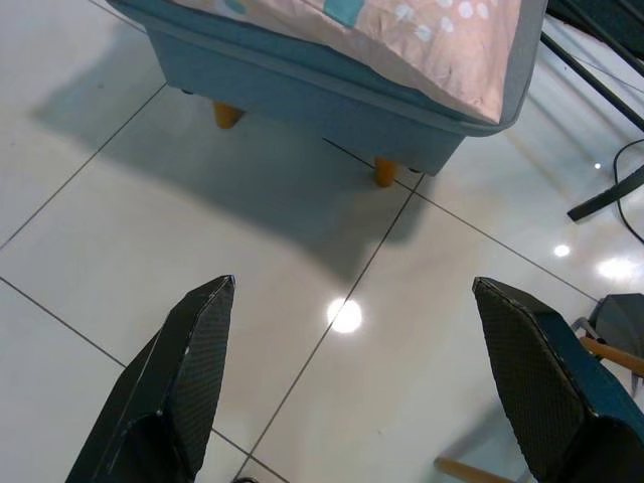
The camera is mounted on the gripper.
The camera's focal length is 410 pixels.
**Question:** Checking: how far is pixel (126, 436) from my camera right now? Answer in m.
**Answer:** 0.063m

**Question:** How much farther than pixel (542, 369) is pixel (568, 198) from the camera? Answer in m.
**Answer:** 0.850m

**Question:** I'd like to know which is nearer the camera: pixel (89, 51) or pixel (487, 284).
**Answer:** pixel (487, 284)

**Question:** quick check: pixel (449, 251) or pixel (478, 52) closer to cam?
**Answer:** pixel (478, 52)

